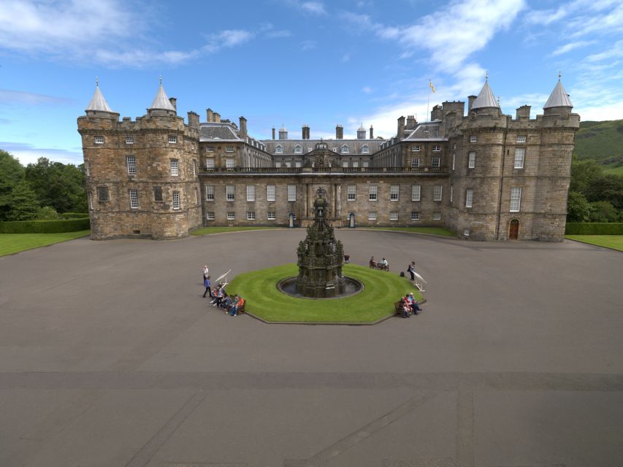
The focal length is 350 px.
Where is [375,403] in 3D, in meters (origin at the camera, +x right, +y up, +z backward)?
(1.85, -4.91, -10.03)

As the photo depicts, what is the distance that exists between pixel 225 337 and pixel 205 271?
6.51m

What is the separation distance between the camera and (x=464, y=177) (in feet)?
128

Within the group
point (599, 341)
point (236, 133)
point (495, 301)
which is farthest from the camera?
point (236, 133)

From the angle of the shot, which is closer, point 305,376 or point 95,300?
point 305,376

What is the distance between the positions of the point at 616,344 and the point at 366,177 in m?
36.4

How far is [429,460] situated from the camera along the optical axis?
8.02m

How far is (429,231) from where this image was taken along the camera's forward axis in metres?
43.8

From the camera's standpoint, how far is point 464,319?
16.0 metres

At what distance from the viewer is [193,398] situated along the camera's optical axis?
33.8 feet

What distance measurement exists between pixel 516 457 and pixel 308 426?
494 centimetres

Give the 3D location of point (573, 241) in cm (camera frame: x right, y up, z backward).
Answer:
(2819, -90, -3747)

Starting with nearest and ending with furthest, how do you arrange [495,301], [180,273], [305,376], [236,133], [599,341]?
[305,376]
[599,341]
[495,301]
[180,273]
[236,133]

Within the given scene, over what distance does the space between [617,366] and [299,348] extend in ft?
36.5

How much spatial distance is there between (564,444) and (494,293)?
1200 centimetres

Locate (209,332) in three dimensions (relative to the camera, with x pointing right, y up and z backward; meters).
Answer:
(-4.38, -4.24, -14.91)

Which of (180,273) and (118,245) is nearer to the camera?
(180,273)

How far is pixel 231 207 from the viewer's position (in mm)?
48688

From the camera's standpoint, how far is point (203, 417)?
9.45m

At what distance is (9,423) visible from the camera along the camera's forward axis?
30.1 ft

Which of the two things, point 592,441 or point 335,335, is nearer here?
point 592,441

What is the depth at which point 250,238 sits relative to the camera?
129 ft

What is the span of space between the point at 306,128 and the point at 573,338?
64.2 m
